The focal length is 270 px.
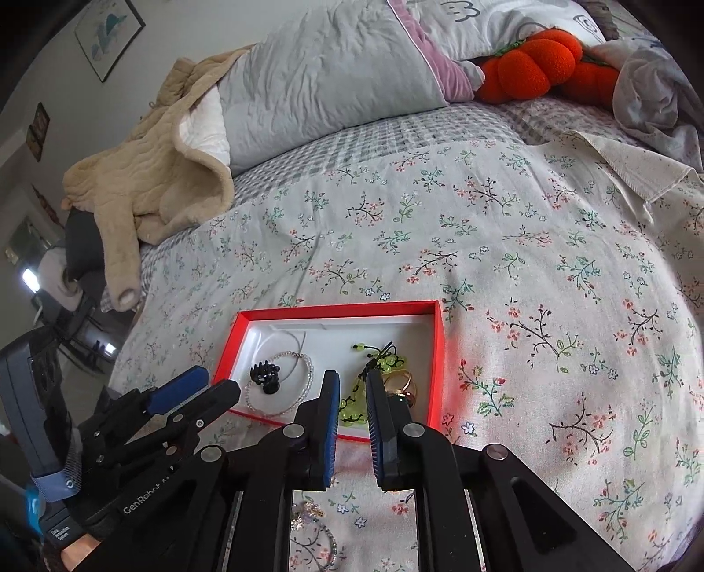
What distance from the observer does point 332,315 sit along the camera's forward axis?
20.8 cm

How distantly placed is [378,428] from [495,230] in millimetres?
271

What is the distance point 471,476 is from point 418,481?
0.057 ft

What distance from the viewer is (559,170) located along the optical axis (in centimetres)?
25.5

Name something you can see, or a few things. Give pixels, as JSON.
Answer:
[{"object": "gold ring", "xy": [403, 385]}]

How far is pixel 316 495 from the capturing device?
0.556ft

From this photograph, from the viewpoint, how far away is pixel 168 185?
0.707 m

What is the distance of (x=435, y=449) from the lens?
0.068 metres

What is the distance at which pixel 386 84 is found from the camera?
0.425m

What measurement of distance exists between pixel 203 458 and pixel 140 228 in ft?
3.567

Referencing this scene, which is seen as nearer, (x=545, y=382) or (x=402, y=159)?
(x=545, y=382)

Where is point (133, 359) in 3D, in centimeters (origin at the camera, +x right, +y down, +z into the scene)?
(-43.7, 9.8, 40.3)

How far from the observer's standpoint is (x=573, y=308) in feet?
0.561

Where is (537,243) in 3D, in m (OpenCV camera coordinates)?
(0.183, -0.066, 0.219)

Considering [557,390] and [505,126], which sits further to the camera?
[505,126]

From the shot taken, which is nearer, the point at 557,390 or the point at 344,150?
the point at 557,390

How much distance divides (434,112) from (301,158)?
321 millimetres

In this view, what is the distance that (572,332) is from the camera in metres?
0.164
